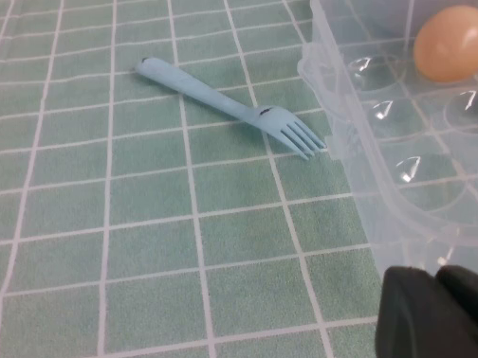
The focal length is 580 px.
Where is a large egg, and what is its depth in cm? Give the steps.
Pixel: (452, 45)
Edges: (453, 7), (453, 80)
Size in pixels = 80 − 7 = 73 px
Actual size ≈ 4.4 cm
Distance from the camera = focal length × actual size / size in pixels = 580 × 4.4 / 73 = 35.0 cm
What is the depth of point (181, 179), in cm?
33.1
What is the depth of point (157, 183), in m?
0.331
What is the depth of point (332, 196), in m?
0.307
